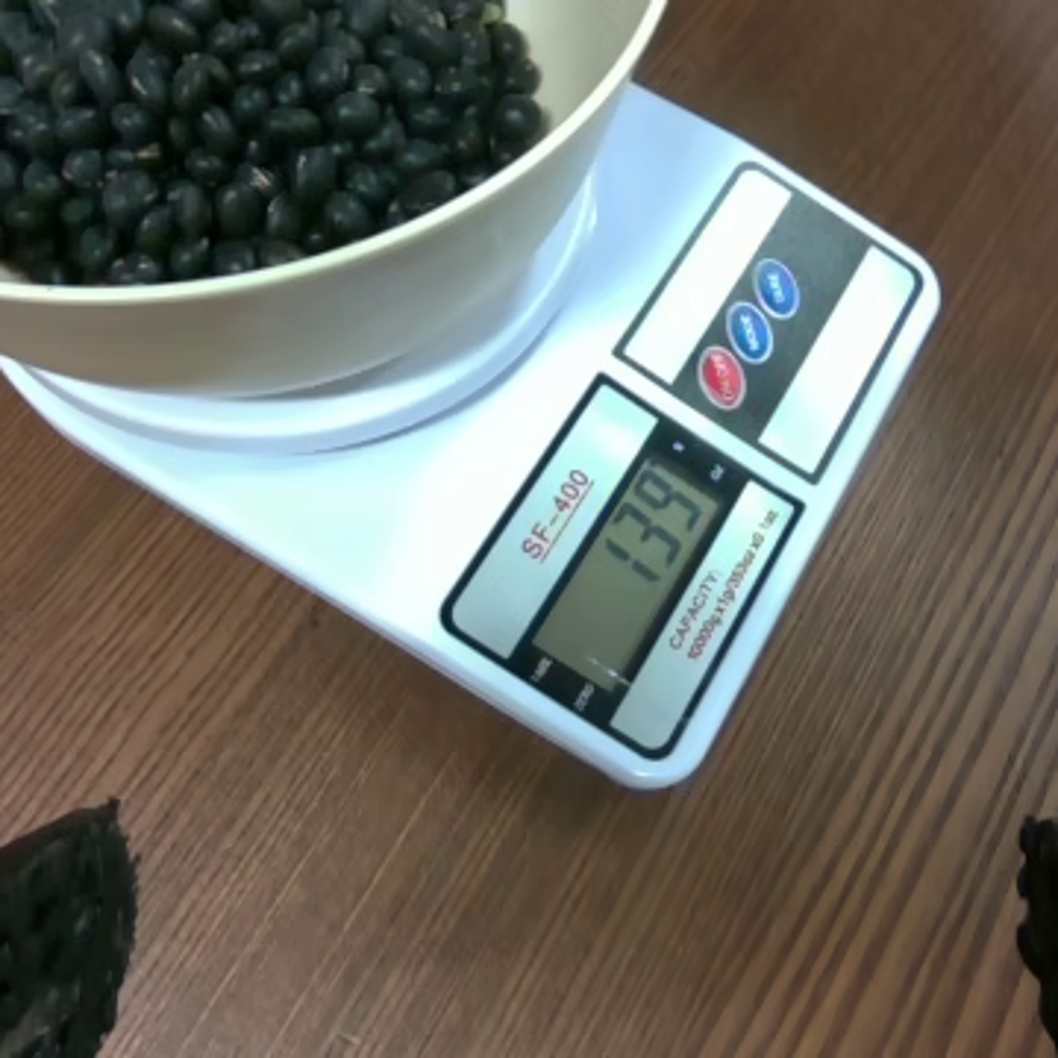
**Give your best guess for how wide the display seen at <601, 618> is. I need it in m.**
0.020

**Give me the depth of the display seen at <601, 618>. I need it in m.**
0.203

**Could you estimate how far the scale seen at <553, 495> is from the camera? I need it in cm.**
20.8

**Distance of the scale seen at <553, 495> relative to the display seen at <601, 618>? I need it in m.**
0.029

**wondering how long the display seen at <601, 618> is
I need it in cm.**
4.9

